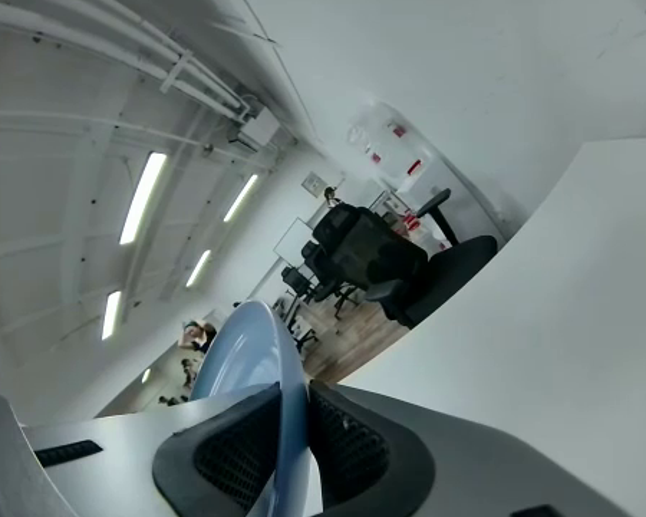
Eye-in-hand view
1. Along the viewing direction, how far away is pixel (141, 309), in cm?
405.0 cm.
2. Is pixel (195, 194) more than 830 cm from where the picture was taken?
No.
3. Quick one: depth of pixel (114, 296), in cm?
228.4 cm.
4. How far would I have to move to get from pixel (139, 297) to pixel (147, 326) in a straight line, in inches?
27.5 in.
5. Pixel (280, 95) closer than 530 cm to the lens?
Yes.
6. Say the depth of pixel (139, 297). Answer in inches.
151.2 in.
